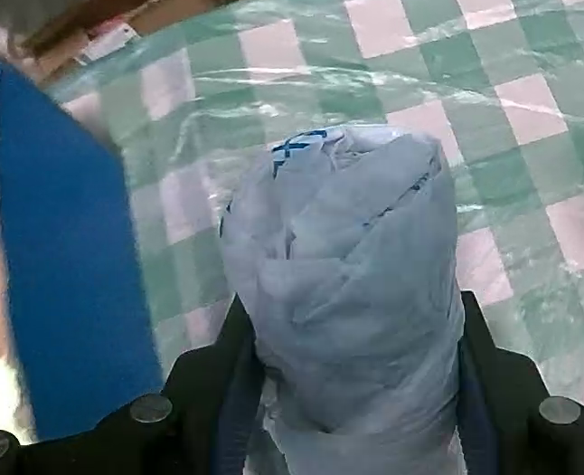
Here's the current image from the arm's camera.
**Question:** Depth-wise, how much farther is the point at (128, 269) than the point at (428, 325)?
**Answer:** 6.7 inches

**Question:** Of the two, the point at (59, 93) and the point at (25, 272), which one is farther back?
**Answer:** The point at (59, 93)

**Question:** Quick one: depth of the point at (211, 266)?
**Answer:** 10.0 inches

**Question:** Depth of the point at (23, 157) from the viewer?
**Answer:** 7.5 inches

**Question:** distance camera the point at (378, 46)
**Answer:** 10.9 inches

